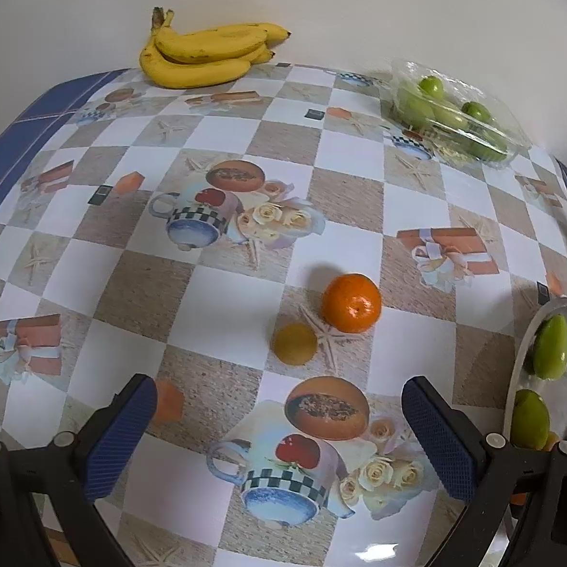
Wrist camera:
If a lamp at the camera lit two equally pale objects, which would get less light, the small green fruit at 430,84 or the orange at 350,299? the small green fruit
Would a depth camera at this viewpoint give the small green fruit at 430,84 a greater depth reading than the orange at 350,299? yes
